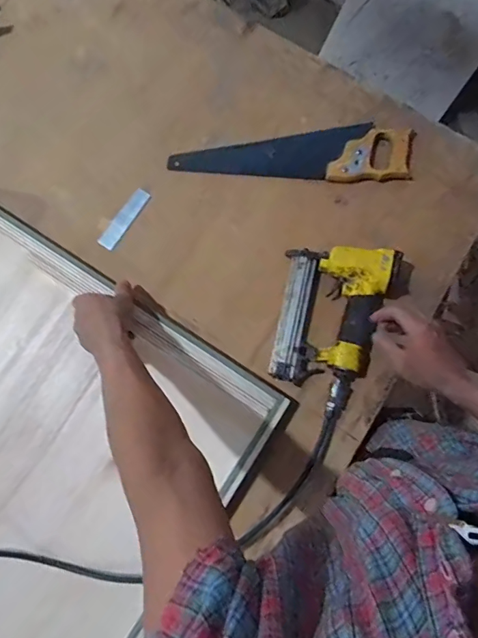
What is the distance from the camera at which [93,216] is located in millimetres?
768

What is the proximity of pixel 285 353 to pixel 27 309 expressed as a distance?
16.34 inches

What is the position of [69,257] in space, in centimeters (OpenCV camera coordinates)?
(-27.0, -9.8, 72.2)

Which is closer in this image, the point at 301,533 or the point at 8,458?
the point at 301,533

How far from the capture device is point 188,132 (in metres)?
0.78

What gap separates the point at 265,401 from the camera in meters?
0.67

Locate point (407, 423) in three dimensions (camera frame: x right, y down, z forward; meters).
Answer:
(0.265, 0.165, 0.712)

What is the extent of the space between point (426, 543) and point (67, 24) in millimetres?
964

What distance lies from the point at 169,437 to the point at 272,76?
0.65 metres

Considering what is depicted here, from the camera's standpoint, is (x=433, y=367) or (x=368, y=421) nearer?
(x=433, y=367)

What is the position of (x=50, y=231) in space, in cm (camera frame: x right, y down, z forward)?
(-31.6, -14.6, 75.7)

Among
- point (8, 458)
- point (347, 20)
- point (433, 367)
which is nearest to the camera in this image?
point (433, 367)

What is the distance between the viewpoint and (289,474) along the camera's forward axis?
67.6 centimetres

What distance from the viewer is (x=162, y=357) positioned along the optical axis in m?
0.69

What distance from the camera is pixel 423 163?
0.78m

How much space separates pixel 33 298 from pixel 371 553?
62.2 centimetres

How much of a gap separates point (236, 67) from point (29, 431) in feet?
2.27

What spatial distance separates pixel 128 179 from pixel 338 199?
36.0cm

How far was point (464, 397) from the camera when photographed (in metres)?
0.55

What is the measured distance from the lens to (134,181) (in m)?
0.78

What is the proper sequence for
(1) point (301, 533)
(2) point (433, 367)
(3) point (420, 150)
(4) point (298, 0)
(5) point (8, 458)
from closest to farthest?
(1) point (301, 533) → (2) point (433, 367) → (5) point (8, 458) → (3) point (420, 150) → (4) point (298, 0)

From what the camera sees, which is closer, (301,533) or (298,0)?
(301,533)

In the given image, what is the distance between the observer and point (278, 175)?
0.77 metres
